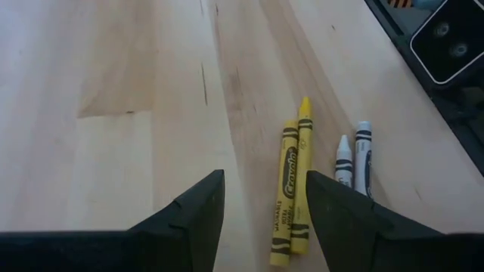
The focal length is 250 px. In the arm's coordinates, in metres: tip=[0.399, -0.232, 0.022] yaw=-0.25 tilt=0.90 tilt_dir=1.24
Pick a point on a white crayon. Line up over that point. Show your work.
White crayon: at (343, 166)
Going straight down, the gripper lands at: (260, 195)
Offset right in the image: about 0.045 m
Offset up in the image: about 0.015 m
Image right, in the arm's axes = (cos(yaw), sin(yaw)) = (cos(-0.25), sin(-0.25)) = (0.969, -0.247)
Image up, in the arm's axes = (-sin(yaw), cos(yaw)) = (0.247, 0.969)
Move = offset right * image right + offset up * image up = 0.045 * (0.969, -0.247) + 0.015 * (0.247, 0.969) = (0.047, 0.003) m
New position = tip + move = (0.399, -0.232) + (0.047, 0.003) = (0.446, -0.229) m
Distance to move = sqrt(0.047^2 + 0.003^2) = 0.047 m
Lined up before moving (within 0.02 m)? 0.047 >= 0.02, so no
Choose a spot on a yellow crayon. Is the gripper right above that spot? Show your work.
Yellow crayon: at (299, 227)
Going straight down, the gripper lands at: (260, 195)
Offset right in the image: about 0.018 m
Offset up in the image: about -0.016 m
Image right, in the arm's axes = (cos(yaw), sin(yaw)) = (cos(-0.25), sin(-0.25)) = (0.969, -0.247)
Image up, in the arm's axes = (-sin(yaw), cos(yaw)) = (0.247, 0.969)
Move = offset right * image right + offset up * image up = 0.018 * (0.969, -0.247) + (-0.016) * (0.247, 0.969) = (0.013, -0.020) m
New position = tip + move = (0.399, -0.232) + (0.013, -0.020) = (0.412, -0.252) m
Distance to move = sqrt(0.013^2 + (-0.020)^2) = 0.024 m
Lined up (within 0.02 m)? 0.024 >= 0.02, so no
